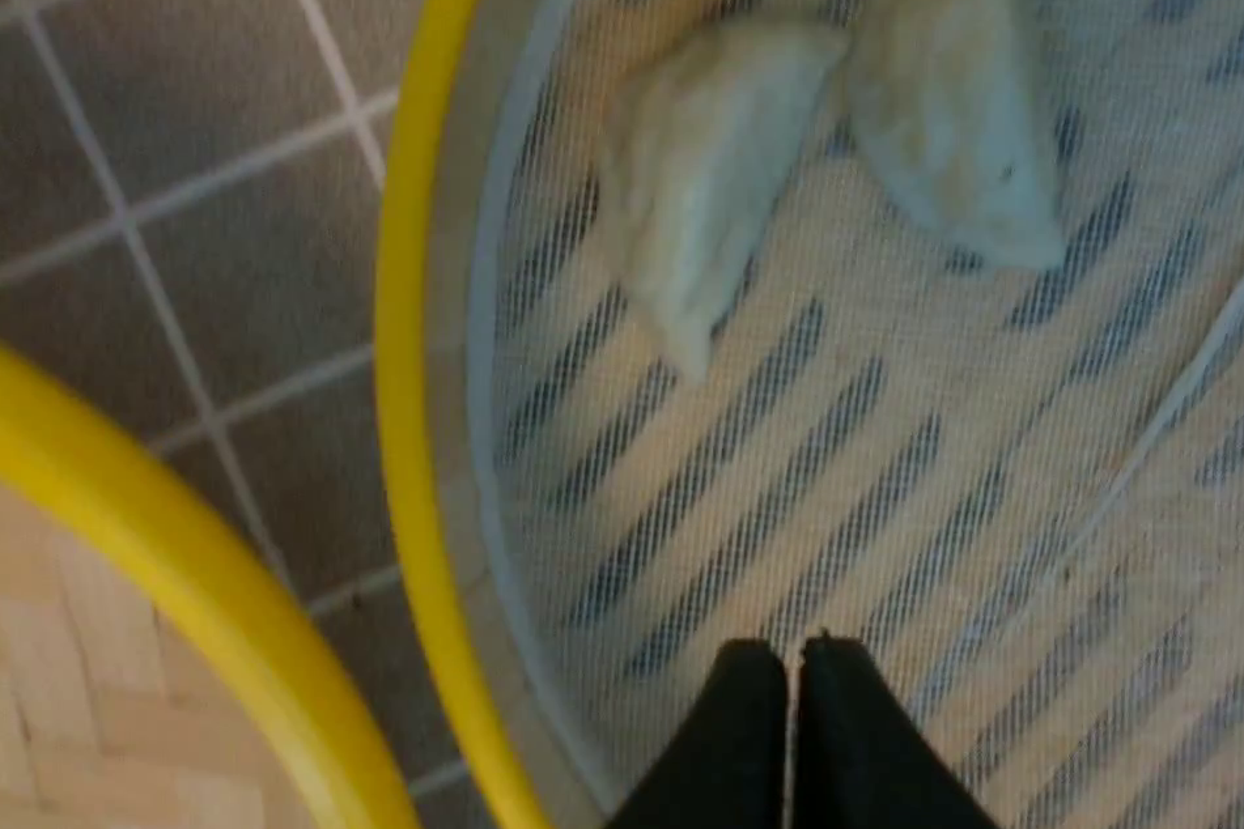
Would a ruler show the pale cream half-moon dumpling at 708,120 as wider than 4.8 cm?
no
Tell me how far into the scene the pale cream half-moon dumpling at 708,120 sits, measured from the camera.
The depth is 18.5 cm.
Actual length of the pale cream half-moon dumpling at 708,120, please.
5.0 cm, roughly.
